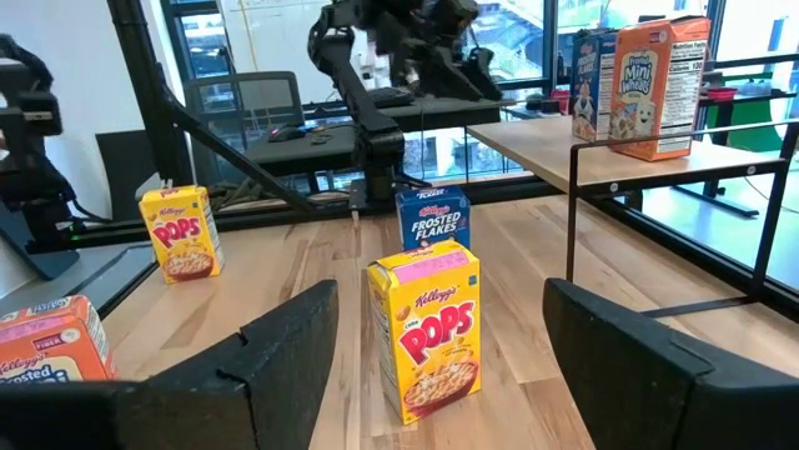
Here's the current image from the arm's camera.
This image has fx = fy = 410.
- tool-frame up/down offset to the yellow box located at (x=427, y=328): down by 11 centimetres
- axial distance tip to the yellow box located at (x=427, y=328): 15 centimetres
